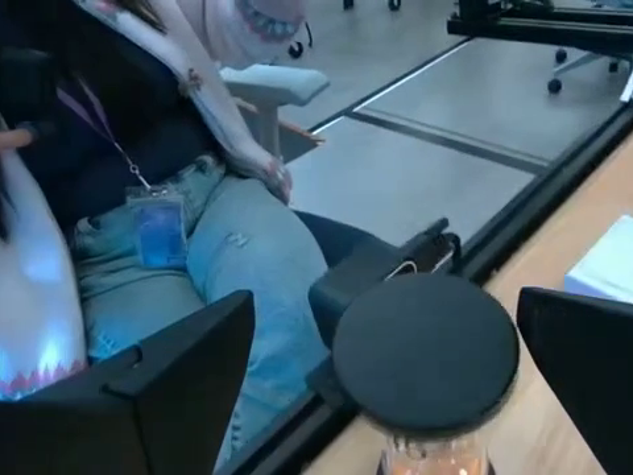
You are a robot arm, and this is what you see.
Q: So how far is the point at x=346, y=23 from the point at x=617, y=253 (feet)? Roughly is fine.
A: 13 ft
Q: Determine whether the point at x=115, y=244 is positioned farther from the camera than the point at x=346, y=23. Reply YES or NO.
A: NO
Q: Could you estimate how far the point at x=335, y=120 is from the camera (feet)? Roughly is fine.
A: 8 ft
Q: What distance separates the point at x=344, y=38 from the point at x=115, y=244 (feet)? Roughly is fine.
A: 11 ft
